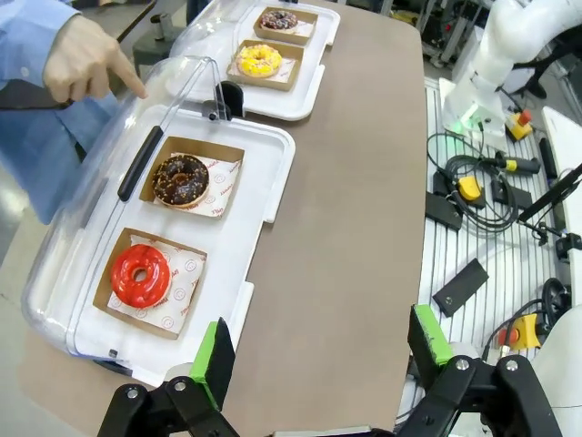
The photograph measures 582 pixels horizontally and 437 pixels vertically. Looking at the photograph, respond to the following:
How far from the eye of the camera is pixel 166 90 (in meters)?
0.378

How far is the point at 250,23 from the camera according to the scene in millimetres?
746

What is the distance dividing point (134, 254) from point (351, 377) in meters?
0.358

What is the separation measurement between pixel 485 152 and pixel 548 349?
67.7 centimetres

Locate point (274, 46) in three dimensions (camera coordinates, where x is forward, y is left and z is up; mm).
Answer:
(675, 37, 398)

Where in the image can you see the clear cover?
(92, 182)

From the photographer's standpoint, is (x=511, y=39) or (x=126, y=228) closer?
(x=126, y=228)

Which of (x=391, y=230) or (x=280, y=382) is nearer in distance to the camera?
(x=280, y=382)

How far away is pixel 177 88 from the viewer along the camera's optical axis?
0.380m

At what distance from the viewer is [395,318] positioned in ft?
1.548

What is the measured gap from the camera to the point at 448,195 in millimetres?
730

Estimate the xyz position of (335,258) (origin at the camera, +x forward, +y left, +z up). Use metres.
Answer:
(0.505, -0.069, -0.055)

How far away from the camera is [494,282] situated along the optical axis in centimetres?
66.5

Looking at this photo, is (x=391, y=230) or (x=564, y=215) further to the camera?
(x=564, y=215)

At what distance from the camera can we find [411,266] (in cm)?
51.0

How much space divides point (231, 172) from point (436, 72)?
7.321ft

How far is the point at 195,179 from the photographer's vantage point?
0.506 meters

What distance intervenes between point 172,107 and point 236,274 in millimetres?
248
